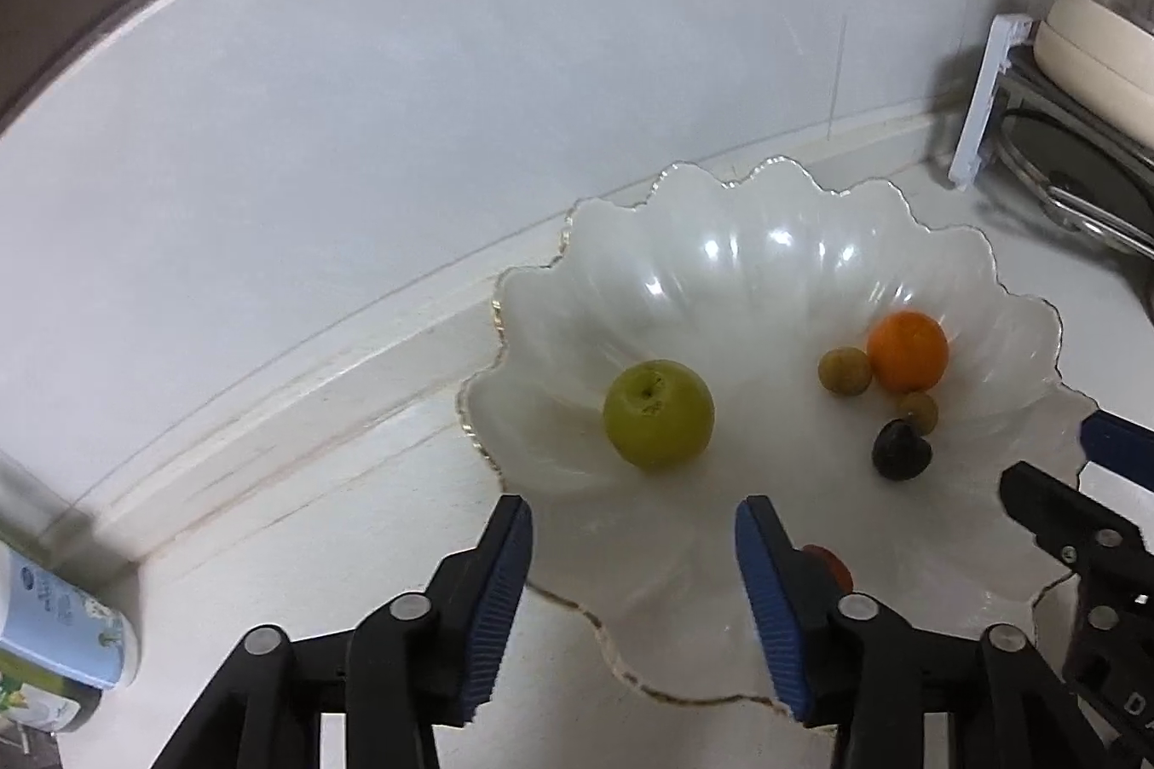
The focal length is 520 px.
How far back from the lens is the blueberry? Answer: Close to 0.215 m.
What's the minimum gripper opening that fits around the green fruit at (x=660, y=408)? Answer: roughly 0.047 m
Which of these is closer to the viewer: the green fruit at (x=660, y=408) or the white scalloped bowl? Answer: the green fruit
